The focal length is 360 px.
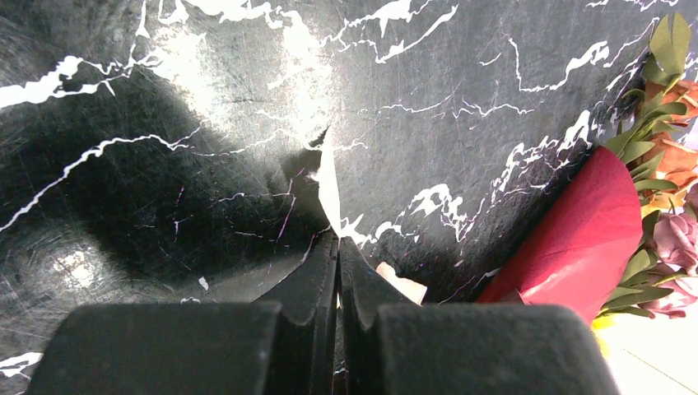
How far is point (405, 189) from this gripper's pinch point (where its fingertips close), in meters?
0.042

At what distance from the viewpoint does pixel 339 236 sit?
0.151 metres

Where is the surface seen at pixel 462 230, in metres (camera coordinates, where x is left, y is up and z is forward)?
(-0.071, -0.017, 0.212)

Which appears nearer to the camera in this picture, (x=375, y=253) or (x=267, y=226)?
(x=267, y=226)

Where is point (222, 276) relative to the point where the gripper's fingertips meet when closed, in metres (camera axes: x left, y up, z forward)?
(0.040, -0.009, -0.023)

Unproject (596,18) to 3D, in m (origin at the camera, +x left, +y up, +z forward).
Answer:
(-0.148, 0.107, 0.205)

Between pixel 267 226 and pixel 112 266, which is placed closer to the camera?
pixel 112 266

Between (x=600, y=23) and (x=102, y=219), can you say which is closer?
(x=102, y=219)

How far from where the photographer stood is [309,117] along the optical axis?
121 mm

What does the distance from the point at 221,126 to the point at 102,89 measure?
3.0cm

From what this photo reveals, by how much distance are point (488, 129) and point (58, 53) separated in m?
0.176

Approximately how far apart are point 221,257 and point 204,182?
2.9 cm

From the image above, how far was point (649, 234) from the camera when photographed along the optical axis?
28.6cm

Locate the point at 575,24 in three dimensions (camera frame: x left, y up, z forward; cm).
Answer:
(-12.9, 9.8, 19.4)

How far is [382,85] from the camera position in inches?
5.25

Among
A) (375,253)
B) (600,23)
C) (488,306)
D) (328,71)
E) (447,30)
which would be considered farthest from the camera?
(600,23)

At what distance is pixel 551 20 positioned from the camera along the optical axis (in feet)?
0.591

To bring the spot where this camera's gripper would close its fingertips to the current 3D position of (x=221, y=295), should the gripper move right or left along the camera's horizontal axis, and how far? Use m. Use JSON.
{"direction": "left", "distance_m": 0.042}

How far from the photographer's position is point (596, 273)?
0.247m

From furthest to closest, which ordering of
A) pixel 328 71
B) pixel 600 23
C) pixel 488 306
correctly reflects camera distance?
pixel 600 23
pixel 328 71
pixel 488 306

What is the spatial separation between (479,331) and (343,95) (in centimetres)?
10.6

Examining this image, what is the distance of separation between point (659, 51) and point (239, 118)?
321mm

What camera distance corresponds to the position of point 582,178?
265mm

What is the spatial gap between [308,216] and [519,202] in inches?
6.74

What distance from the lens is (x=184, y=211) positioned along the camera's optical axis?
10.9cm

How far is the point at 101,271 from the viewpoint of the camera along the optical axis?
0.101 meters

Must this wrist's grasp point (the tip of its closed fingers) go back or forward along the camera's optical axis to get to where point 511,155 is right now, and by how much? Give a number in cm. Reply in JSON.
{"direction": "forward", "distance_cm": 6.2}
